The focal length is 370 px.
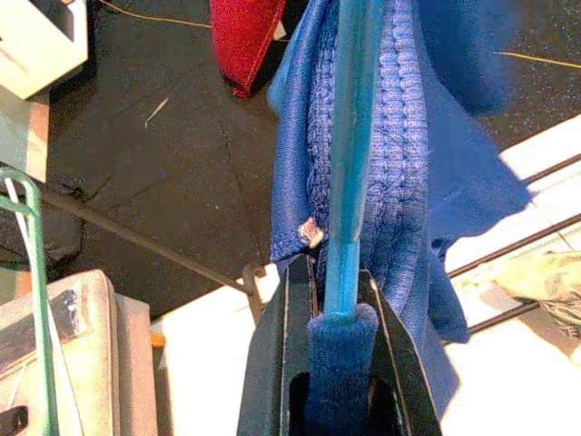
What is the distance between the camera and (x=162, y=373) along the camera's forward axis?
934 millimetres

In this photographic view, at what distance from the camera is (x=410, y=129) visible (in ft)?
0.365

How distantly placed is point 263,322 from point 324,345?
22mm

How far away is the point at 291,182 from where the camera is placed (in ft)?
0.384

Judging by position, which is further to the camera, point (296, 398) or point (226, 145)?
point (226, 145)

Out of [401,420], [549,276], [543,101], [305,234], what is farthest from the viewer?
[543,101]

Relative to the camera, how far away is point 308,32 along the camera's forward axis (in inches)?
4.83

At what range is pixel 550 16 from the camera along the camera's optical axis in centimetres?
98.4

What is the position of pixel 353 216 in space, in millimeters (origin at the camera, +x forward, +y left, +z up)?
(65, -10, 0)

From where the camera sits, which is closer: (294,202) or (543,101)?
(294,202)

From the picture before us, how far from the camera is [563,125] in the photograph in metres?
0.857

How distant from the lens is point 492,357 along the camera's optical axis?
2.370 ft

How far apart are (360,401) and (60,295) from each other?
32.46 inches

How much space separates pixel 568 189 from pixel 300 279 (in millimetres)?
935

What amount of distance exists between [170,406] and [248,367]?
97.1 centimetres

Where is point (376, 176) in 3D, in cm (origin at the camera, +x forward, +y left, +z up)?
(10.7, -2.4, 1.2)

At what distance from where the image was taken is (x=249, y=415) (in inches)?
2.53

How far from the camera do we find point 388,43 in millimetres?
117

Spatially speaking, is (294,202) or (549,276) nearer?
(294,202)

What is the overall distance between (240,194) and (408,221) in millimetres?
1015

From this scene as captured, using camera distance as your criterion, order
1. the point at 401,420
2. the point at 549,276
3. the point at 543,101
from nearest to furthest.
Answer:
the point at 401,420
the point at 549,276
the point at 543,101

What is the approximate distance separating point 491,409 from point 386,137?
777 mm

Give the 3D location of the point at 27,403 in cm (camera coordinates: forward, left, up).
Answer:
(63.4, 45.6, -32.1)
